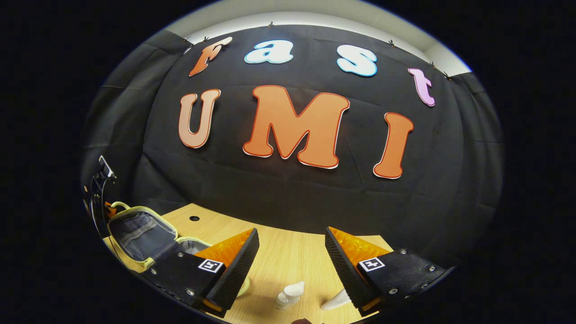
**Question:** the depth at the surface at x=395, y=128? Measure in cm. Digits only.
**Answer:** 44.7

**Question:** Does the gap between the lens and the surface at x=211, y=192 exceed 30 centimeters?
**Answer:** Yes.

**Question:** What is the distance between the surface at x=320, y=119 and the surface at x=389, y=159, measured point to point? Measure in cm. Digits only.
**Answer:** 32.6

**Question:** Taking depth into account, what's the distance between the surface at x=179, y=203 and the surface at x=211, y=192? Measure in cm. Digits only.
**Answer:** 27.3

**Question:** which one is more distant the surface at x=239, y=85 or the surface at x=179, y=203
**Answer:** surface at x=179, y=203

